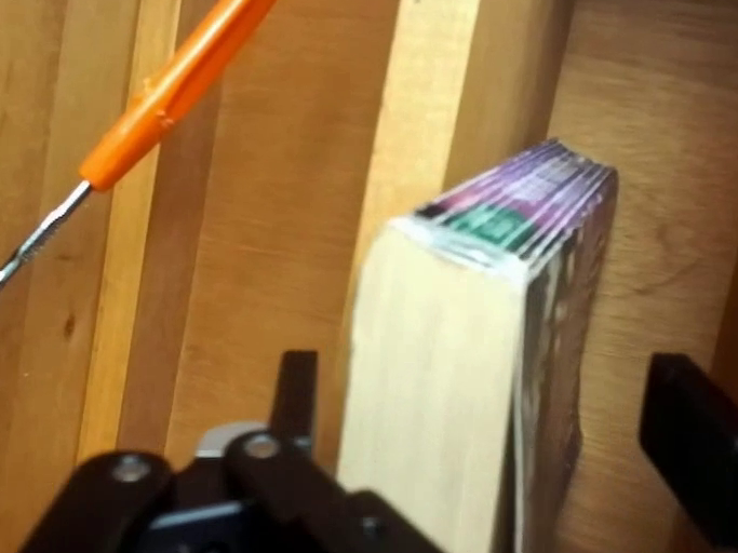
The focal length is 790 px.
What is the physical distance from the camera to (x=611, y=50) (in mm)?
297

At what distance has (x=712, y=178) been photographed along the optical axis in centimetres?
28.9

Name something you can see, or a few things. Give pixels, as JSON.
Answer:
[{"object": "thick paperback book", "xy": [437, 387]}]

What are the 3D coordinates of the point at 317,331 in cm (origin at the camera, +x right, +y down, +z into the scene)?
(-2.2, 2.3, 33.3)

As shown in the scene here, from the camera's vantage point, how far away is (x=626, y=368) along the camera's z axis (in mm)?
299

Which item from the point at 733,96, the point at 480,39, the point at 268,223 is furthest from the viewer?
the point at 268,223

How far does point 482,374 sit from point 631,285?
190 millimetres

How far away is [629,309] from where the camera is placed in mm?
298

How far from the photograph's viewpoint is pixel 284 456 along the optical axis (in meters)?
0.117

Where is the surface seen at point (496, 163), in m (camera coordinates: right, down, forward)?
(0.035, -0.031, 0.224)

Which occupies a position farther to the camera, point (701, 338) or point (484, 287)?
point (701, 338)

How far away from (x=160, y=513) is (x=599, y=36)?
9.95 inches

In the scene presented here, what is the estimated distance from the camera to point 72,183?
29.2cm

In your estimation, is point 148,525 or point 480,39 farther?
point 480,39

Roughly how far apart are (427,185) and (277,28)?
185 mm

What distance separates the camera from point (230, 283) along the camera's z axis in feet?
1.125

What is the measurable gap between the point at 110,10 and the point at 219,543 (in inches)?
9.41

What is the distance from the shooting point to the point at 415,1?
17.6 centimetres
